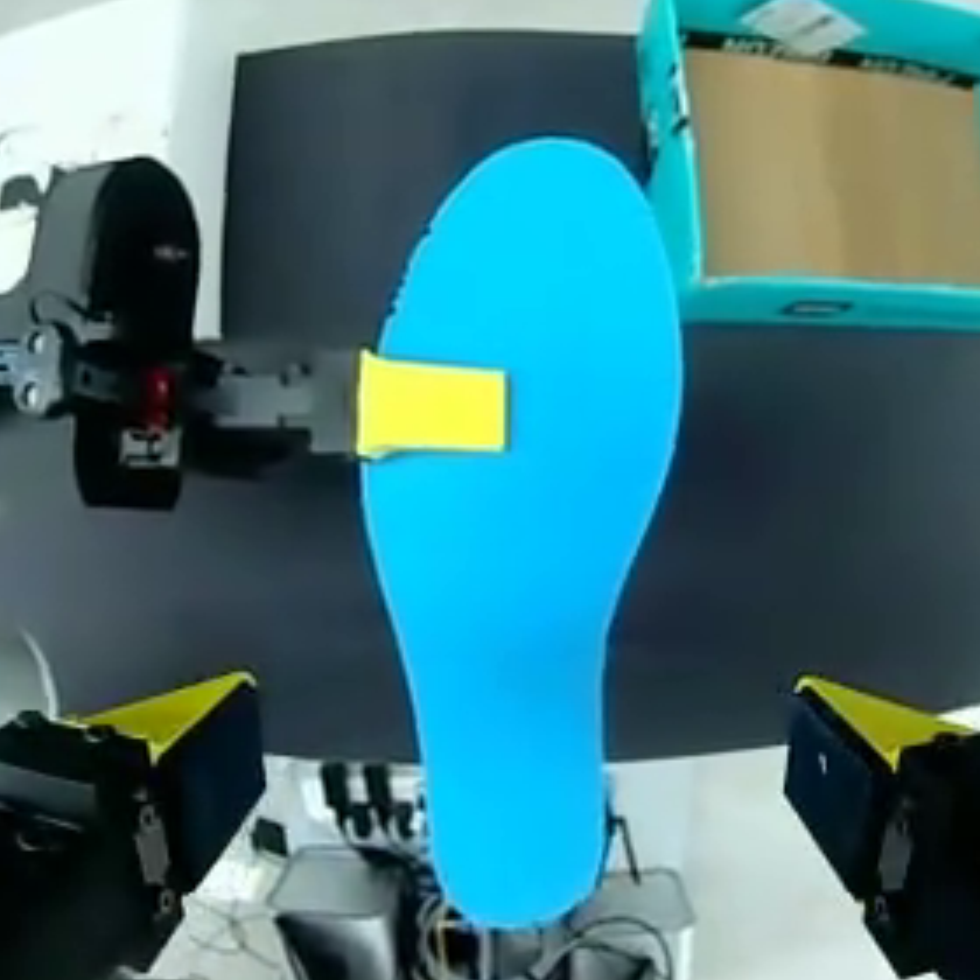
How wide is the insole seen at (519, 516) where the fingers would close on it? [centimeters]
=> 7.9 centimeters
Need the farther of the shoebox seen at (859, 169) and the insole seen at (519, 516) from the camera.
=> The shoebox
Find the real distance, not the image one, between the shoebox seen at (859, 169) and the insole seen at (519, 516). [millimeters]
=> 629 millimeters
